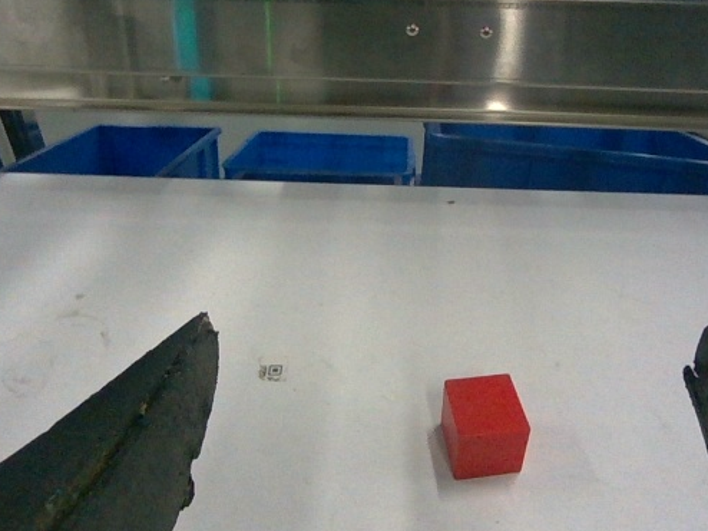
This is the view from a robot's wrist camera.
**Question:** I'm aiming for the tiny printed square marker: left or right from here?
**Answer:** left

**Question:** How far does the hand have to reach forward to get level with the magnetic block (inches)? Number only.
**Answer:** 4.4

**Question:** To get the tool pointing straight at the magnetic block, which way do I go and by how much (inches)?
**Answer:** right: 1.1; down: 6.2

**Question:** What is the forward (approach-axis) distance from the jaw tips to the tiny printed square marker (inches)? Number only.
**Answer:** 6.9

